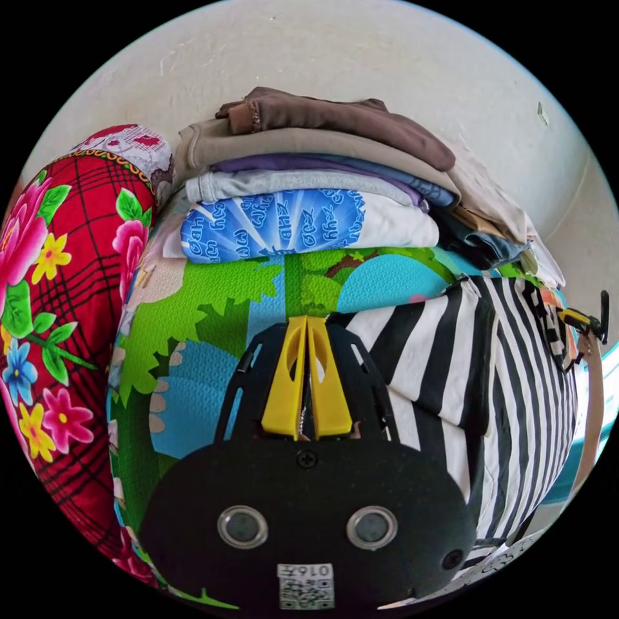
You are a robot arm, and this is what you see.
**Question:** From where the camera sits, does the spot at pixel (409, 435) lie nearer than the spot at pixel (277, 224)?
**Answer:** Yes

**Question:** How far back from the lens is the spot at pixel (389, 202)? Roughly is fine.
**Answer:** Roughly 216 mm

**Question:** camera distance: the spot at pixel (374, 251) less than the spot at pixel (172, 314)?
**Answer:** No

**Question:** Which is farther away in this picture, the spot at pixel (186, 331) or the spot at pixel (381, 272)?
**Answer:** The spot at pixel (381, 272)

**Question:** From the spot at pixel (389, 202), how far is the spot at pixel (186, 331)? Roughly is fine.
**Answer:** Roughly 314 mm

